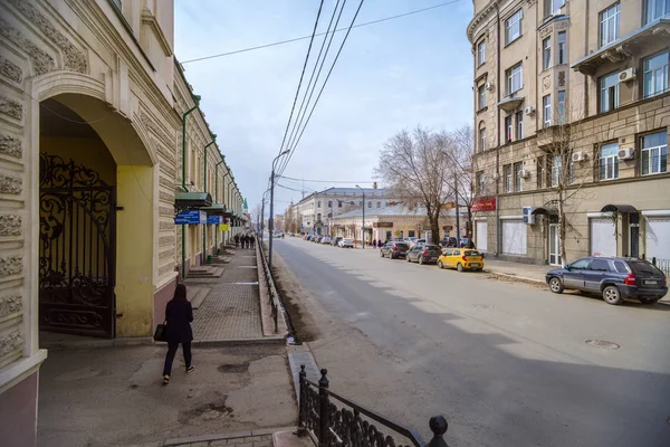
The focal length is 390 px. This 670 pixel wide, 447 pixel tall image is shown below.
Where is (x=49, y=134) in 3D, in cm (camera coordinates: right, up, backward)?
(-683, 213, -935)

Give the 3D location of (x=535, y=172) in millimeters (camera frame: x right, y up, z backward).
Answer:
(12588, 3191, -24516)

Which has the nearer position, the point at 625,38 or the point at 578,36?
the point at 625,38

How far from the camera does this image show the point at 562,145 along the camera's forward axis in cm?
1983

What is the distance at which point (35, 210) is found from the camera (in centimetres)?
381

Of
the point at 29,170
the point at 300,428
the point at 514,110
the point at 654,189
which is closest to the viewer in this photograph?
the point at 29,170

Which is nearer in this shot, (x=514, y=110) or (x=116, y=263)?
(x=116, y=263)

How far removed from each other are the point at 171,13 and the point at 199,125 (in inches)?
432

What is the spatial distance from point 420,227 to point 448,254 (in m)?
31.9

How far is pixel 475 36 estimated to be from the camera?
30.9m

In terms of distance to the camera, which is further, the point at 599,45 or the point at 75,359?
the point at 599,45

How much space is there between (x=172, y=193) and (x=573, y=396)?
9.22 m

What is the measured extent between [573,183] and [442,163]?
11374mm

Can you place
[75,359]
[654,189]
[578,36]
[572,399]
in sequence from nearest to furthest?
[572,399], [75,359], [654,189], [578,36]

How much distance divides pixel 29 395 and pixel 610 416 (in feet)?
22.0

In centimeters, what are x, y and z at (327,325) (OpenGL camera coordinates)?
(-19, -274, -1048)

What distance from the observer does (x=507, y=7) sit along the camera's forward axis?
26641 mm

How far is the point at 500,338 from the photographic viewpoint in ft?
29.1

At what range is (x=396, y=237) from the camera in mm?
53938

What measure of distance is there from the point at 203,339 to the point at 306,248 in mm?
39509

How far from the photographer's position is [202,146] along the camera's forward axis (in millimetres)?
22188

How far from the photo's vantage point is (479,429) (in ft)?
16.0

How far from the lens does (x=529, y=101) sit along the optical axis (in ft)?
80.6
